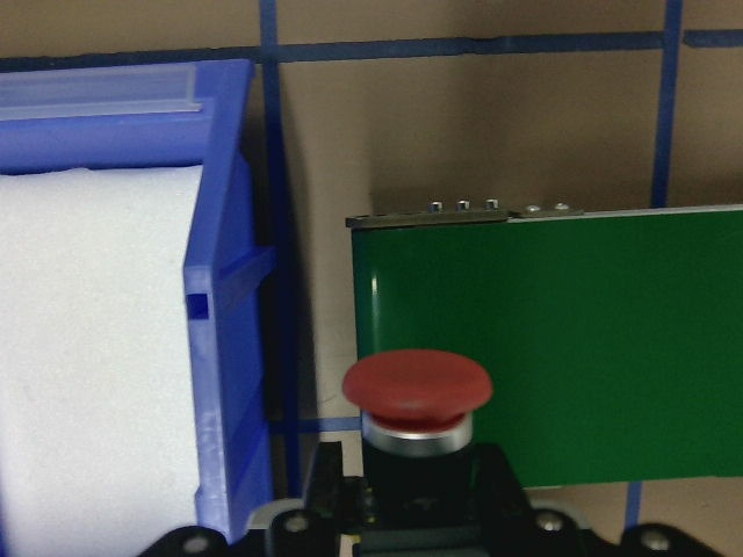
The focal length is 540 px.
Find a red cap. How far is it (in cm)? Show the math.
Location: (411, 389)
Edge pixels: (344, 390), (491, 390)
Span in the image = 491 - 344 = 147 px
Real span: about 4.0 cm
Distance = focal length * real span / span in the image = 540 * 4.0 / 147 = 14.7 cm
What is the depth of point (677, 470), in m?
0.275
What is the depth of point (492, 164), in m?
0.312
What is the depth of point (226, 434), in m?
0.229
